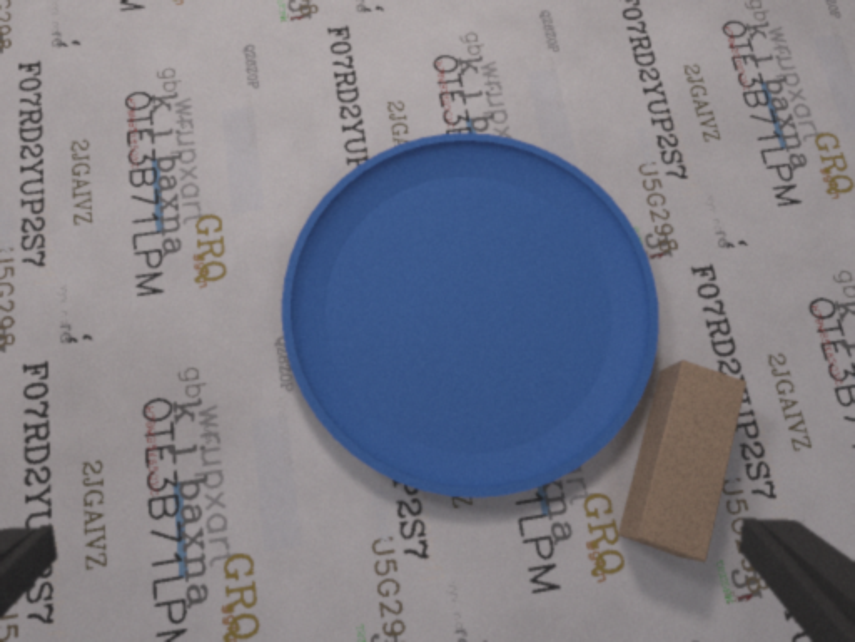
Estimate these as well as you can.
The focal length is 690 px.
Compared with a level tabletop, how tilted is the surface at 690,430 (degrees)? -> 0 degrees
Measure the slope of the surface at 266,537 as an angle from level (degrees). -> 0 degrees
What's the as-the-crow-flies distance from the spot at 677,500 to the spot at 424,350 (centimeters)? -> 13.2 centimeters
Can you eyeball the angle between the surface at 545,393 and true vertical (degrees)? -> 90 degrees
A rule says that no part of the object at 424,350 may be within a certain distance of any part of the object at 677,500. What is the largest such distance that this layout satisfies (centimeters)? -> 0.8 centimeters
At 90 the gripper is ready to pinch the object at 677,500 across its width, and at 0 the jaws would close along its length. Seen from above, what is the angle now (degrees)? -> 70 degrees
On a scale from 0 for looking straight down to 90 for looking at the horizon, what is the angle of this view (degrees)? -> 15 degrees
